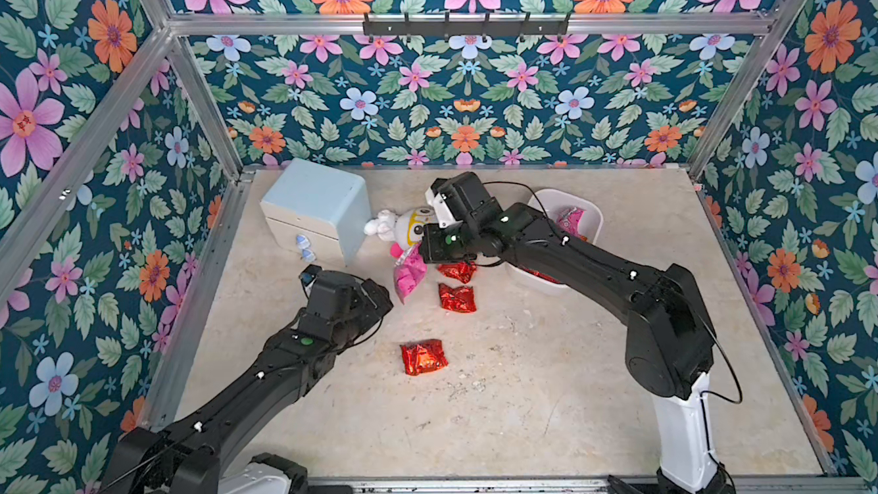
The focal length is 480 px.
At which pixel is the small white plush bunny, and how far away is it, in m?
(382, 225), 1.057 m
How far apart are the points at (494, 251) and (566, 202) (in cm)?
47.8
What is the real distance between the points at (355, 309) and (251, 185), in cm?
56.9
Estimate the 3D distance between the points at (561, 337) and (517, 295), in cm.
12.2
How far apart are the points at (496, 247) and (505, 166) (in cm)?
63.2
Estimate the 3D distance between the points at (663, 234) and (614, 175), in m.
0.201
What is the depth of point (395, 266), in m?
0.871
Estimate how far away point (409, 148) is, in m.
1.220
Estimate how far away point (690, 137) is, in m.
1.199
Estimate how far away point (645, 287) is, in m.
0.536
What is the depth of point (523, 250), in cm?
65.4
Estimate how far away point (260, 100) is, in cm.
110.8
